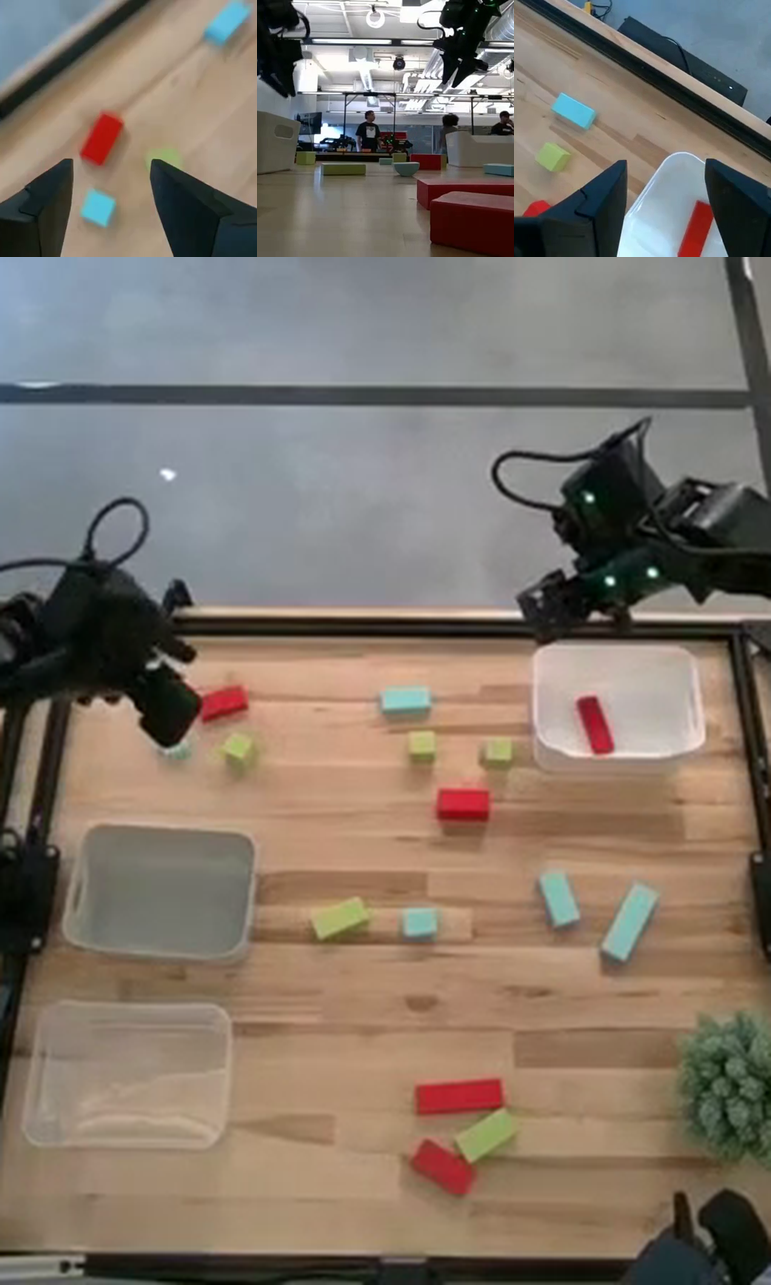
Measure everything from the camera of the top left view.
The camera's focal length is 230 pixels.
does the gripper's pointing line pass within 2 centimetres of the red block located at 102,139 No.
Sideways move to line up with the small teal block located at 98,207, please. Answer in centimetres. 0.7 centimetres left.
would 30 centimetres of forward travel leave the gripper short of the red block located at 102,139 No.
